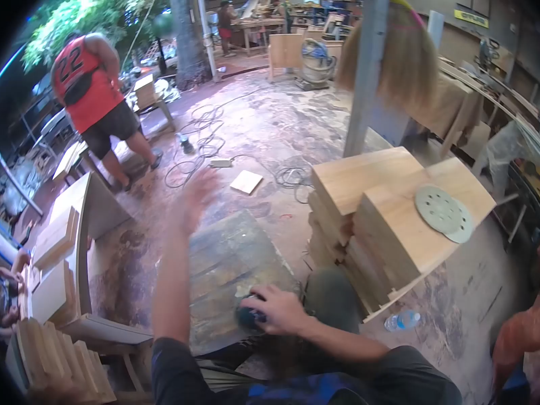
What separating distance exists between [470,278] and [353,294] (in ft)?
4.04

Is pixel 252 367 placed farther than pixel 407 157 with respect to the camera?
Yes

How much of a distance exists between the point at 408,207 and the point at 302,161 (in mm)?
1269

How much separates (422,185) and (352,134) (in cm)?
35.4

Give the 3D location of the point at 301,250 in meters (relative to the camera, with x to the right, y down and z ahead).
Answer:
(0.170, 0.260, 1.102)

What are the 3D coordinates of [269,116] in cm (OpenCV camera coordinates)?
(-1.9, -94.6, 213.8)

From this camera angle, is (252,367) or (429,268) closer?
(429,268)

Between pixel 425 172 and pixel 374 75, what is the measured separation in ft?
1.03

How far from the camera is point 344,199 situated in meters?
0.52

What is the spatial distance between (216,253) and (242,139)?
4.513 ft

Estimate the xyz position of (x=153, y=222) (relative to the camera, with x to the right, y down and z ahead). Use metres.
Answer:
(-0.835, 0.131, 1.313)

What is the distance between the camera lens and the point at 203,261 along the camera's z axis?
0.71 m

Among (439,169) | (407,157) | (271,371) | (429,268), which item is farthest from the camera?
(271,371)

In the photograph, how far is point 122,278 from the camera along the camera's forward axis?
1.10 meters

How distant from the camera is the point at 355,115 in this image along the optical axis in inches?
22.98

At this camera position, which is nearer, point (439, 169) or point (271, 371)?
point (439, 169)

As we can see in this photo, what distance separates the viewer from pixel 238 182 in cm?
144.0

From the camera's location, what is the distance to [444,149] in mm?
1376

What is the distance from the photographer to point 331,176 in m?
0.57

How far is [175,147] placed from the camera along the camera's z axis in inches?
77.14

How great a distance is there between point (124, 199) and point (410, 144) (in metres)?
2.80

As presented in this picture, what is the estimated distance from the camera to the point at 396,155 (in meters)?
0.61

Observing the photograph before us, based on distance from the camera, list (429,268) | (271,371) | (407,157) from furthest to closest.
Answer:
1. (271,371)
2. (407,157)
3. (429,268)
